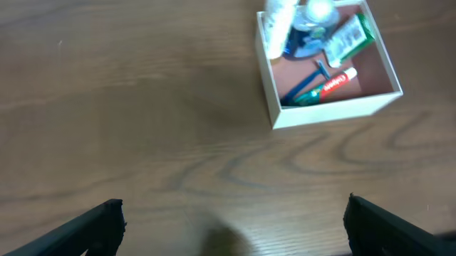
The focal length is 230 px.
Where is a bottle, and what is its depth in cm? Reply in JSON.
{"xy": [276, 16], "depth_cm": 34.6}
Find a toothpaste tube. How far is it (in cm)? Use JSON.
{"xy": [314, 96], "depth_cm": 42.9}
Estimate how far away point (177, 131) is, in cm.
43.9
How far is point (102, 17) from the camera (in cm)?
53.1
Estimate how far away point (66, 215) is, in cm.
40.3
